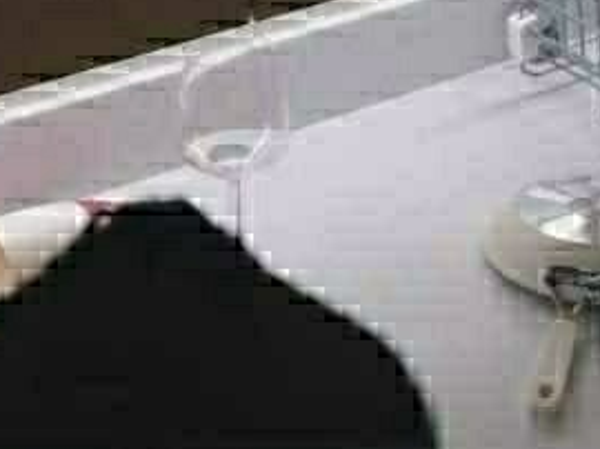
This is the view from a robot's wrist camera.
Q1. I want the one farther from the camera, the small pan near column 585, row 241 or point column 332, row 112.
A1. point column 332, row 112

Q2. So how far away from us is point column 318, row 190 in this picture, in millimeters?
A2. around 1170 mm

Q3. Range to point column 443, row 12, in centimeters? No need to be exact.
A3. around 124 cm

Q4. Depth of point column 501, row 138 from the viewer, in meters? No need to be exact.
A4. around 1.23 m

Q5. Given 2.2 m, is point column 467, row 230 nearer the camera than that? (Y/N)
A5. Y

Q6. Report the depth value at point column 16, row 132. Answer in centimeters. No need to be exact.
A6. around 109 cm

